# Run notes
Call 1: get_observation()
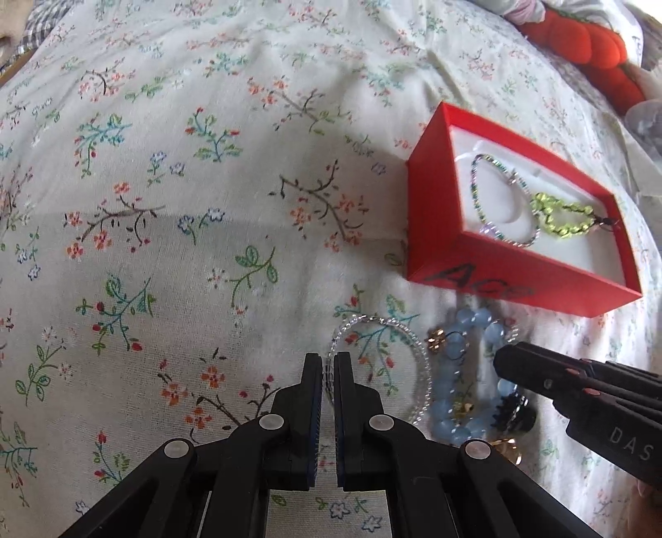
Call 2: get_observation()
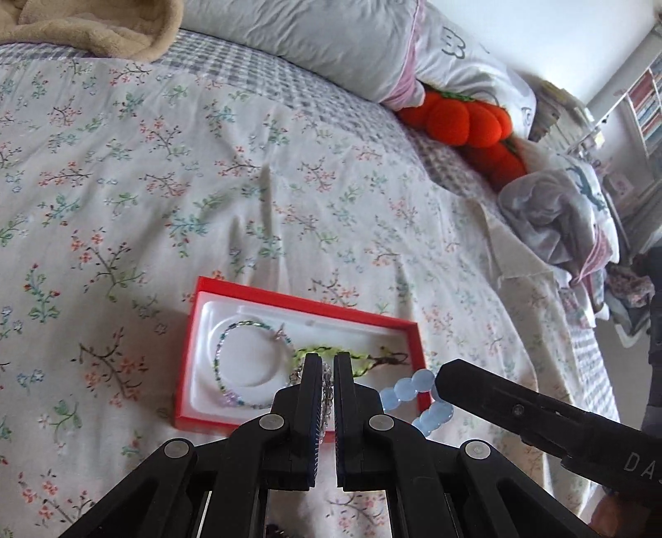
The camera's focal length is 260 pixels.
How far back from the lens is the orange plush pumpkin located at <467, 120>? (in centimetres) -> 67.5
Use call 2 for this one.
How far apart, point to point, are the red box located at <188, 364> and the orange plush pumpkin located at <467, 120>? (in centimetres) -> 83.1
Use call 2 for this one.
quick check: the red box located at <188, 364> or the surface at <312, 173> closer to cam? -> red box located at <188, 364>
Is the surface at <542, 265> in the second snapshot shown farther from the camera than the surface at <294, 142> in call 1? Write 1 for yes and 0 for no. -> 1
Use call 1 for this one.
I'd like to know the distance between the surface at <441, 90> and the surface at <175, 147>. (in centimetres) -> 23.6
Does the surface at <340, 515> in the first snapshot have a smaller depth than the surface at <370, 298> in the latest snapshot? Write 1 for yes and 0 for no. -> 1
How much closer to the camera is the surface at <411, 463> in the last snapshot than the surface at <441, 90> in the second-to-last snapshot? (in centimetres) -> 17.4
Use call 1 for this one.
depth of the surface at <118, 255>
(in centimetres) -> 12.6
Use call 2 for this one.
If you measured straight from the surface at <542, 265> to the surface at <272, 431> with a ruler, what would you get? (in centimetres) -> 61.8
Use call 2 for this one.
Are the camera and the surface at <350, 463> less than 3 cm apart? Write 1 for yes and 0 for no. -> 0
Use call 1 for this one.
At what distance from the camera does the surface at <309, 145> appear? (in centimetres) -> 17.3
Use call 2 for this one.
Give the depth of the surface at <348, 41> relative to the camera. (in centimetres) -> 50.9
